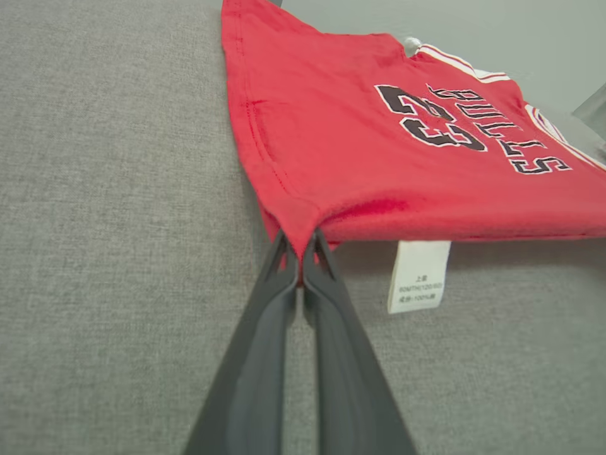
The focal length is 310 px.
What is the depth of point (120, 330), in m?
0.120
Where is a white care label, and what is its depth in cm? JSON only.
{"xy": [421, 261], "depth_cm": 12.7}
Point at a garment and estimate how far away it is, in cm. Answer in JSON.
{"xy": [399, 147], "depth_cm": 22.7}
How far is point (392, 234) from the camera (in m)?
0.141
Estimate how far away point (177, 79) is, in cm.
21.2
